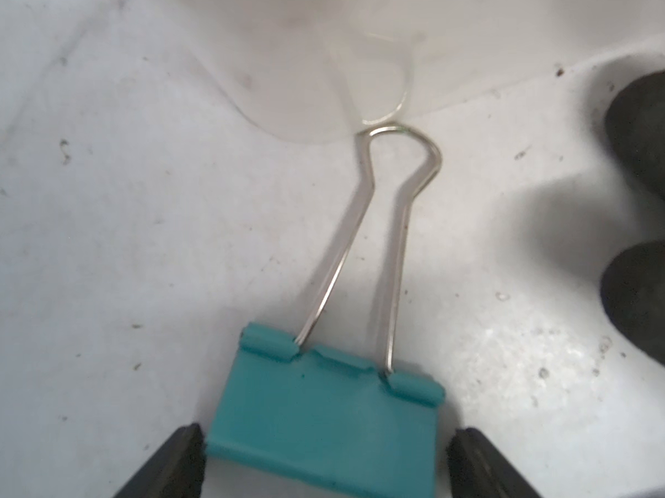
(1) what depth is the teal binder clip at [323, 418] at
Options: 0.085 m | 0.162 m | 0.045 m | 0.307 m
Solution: 0.085 m
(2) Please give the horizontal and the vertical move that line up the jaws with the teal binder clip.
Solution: 0.002 m to the left / 0.015 m up
